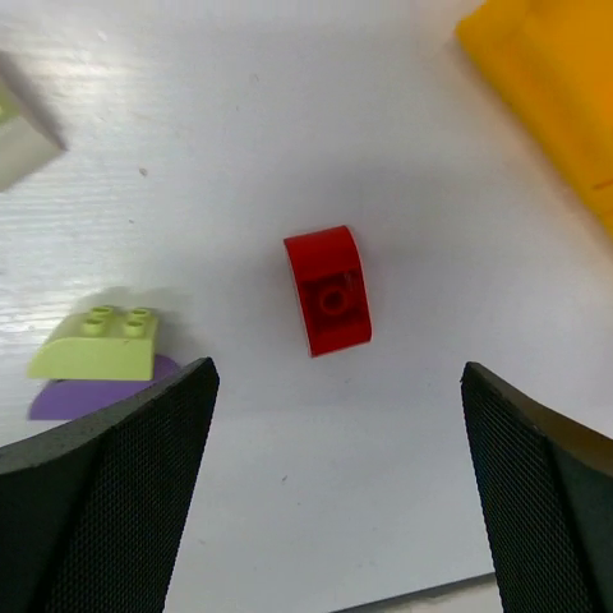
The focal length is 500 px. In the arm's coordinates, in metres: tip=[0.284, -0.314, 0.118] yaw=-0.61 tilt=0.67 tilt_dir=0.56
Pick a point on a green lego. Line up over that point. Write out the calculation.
Green lego: at (105, 344)
Spot straight below the gripper: (282, 288)
Offset right in the image ≈ -0.078 m
Offset up in the image ≈ -0.013 m
Image right, in the arm's axes = (cos(yaw), sin(yaw)) = (cos(-0.61), sin(-0.61)) = (0.820, -0.573)
Image up, in the arm's axes = (-sin(yaw), cos(yaw)) = (0.573, 0.820)
Move = offset right × image right + offset up × image up = -0.078 × (0.820, -0.573) + (-0.013) × (0.573, 0.820) = (-0.071, 0.034) m
New position = tip + move = (0.284, -0.314) + (-0.071, 0.034) = (0.213, -0.280) m
Distance to move = √((-0.071)² + 0.034²) = 0.079 m
Lined up before moving (within 0.02 m)? 0.079 ≥ 0.02, so no
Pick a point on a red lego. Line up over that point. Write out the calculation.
Red lego: at (326, 264)
Spot straight below the gripper: (282, 288)
Offset right in the image ≈ 0.018 m
Offset up in the image ≈ 0.014 m
Image right, in the arm's axes = (cos(yaw), sin(yaw)) = (cos(-0.61), sin(-0.61)) = (0.820, -0.573)
Image up, in the arm's axes = (-sin(yaw), cos(yaw)) = (0.573, 0.820)
Move = offset right × image right + offset up × image up = 0.018 × (0.820, -0.573) + 0.014 × (0.573, 0.820) = (0.023, 0.001) m
New position = tip + move = (0.284, -0.314) + (0.023, 0.001) = (0.307, -0.313) m
Distance to move = √(0.023² + 0.001²) = 0.023 m
Lined up before moving (within 0.02 m)? 0.023 ≥ 0.02, so no
